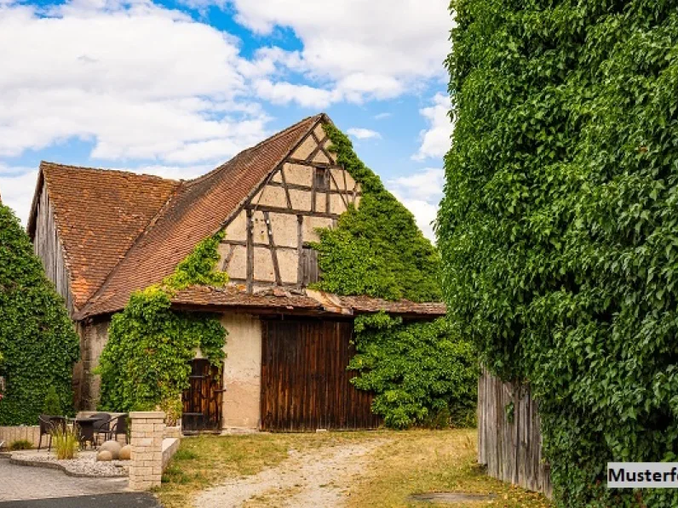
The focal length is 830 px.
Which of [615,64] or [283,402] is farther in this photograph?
[283,402]

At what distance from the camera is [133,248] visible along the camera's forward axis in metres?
24.3

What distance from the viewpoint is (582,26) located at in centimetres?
1006

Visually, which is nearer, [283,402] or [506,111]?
[506,111]

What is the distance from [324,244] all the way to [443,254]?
29.7 ft

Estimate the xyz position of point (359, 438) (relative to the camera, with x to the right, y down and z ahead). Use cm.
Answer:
(47, 418, 1873)

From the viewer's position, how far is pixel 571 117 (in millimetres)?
9997

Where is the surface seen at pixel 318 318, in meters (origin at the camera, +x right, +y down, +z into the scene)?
(-0.51, 1.60, 20.48)

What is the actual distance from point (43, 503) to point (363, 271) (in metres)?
11.7

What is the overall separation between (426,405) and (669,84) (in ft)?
48.1

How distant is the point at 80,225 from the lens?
24630 millimetres

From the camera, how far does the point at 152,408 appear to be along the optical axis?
18.2 meters

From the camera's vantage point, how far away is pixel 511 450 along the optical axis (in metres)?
11.7

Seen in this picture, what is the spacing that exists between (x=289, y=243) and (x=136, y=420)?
9.19 metres

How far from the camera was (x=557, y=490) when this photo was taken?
9961 millimetres

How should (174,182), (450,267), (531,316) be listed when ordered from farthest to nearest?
(174,182) > (450,267) > (531,316)

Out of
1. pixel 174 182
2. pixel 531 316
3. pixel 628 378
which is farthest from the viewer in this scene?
pixel 174 182

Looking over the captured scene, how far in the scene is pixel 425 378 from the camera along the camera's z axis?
21.1 meters

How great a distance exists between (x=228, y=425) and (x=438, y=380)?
5.54 m

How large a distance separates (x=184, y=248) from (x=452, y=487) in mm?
10558

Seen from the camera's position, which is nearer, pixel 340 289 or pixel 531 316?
pixel 531 316

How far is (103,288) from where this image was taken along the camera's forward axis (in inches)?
900

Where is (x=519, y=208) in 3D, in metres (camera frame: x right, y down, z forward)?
(2.28, -0.58, 10.40)
